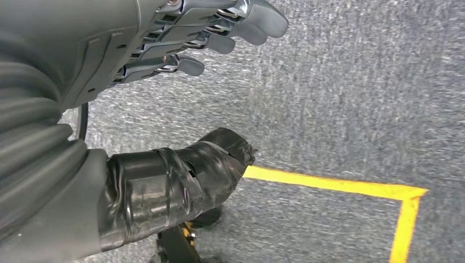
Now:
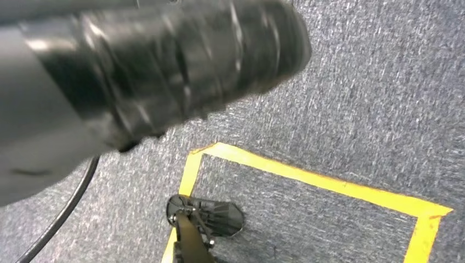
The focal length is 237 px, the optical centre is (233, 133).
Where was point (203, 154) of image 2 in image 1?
hidden
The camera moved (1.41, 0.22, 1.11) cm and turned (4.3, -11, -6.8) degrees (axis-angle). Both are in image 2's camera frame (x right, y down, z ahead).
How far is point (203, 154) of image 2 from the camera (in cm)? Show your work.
Match in image 1: hidden, so can't triangulate
Estimated depth ≈ 52.9 cm
